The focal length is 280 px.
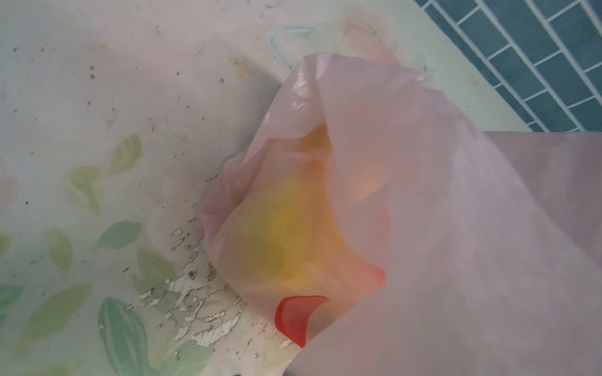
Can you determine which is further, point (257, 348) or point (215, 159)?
point (215, 159)

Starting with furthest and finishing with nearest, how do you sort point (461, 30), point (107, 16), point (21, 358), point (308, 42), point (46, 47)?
point (461, 30) > point (308, 42) > point (107, 16) > point (46, 47) > point (21, 358)

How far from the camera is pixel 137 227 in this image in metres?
0.173

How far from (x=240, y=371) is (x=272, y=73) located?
9.91 inches

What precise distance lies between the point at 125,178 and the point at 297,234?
0.124m

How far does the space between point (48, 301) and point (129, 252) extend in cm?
4.9

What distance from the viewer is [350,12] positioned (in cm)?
40.9

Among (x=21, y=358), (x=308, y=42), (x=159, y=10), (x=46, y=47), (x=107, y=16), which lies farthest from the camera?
(x=308, y=42)

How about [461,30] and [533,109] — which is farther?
[533,109]

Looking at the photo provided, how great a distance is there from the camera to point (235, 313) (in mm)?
192

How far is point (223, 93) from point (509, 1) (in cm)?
52.5

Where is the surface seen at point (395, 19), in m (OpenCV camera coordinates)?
(0.132, -0.228, 0.473)

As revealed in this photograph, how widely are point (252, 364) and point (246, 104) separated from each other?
204 millimetres

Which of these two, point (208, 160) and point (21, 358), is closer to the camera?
point (21, 358)

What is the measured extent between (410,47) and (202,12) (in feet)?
1.069

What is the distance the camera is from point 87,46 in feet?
0.637

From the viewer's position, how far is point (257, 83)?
0.276 meters

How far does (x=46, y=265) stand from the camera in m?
0.139

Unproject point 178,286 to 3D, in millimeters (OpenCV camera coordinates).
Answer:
(-85, 63, 176)

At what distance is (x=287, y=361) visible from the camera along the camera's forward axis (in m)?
0.203

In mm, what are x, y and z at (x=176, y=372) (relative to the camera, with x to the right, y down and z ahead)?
(-80, 111, 158)

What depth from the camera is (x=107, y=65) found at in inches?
7.80

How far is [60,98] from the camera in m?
0.172
